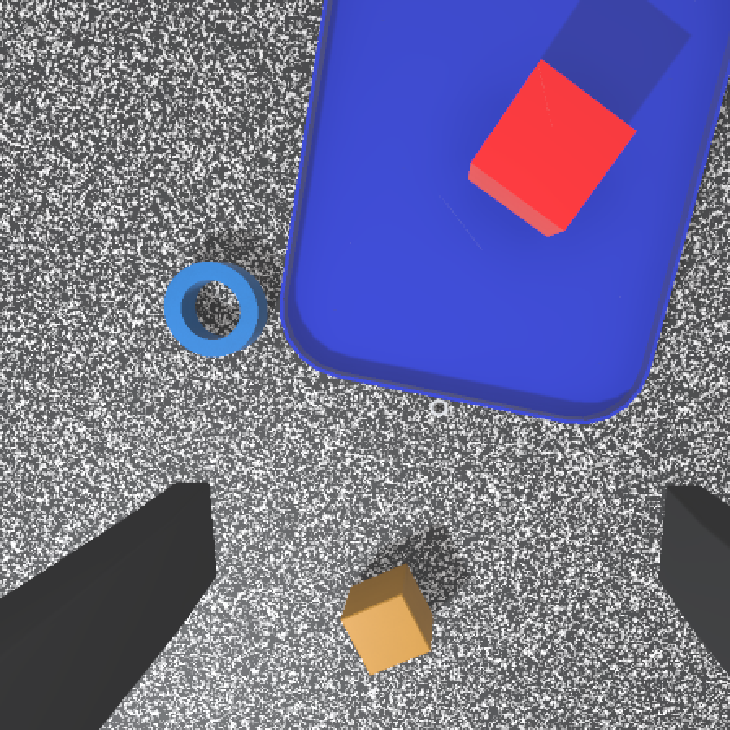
Operator: From the fingertips, how far forward (along the gripper axis) is the block at pixel (387,620) in millimetres?
Robot: 198
Operator: From the fingertips, how far forward (along the gripper axis) is the nut in millimetres?
Robot: 234
Operator: From the fingertips, how far forward (along the gripper axis) is the block at pixel (548,152) in millimetres?
Robot: 187
Operator: From the fingertips, how far forward (along the gripper axis) is the tray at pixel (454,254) in millimetres?
Robot: 239
Operator: From the fingertips, how far forward (along the gripper axis) is the roll of tape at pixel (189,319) in millimetres?
Robot: 232
Operator: Figure out whether the block at pixel (548,152) lies left or right of the hand.
Robot: right
Operator: What lateral correction lines the TCP up with the roll of tape in millimetres?
Robot: left by 136
Operator: Left or right of the gripper: the block at pixel (387,620)?
Robot: left
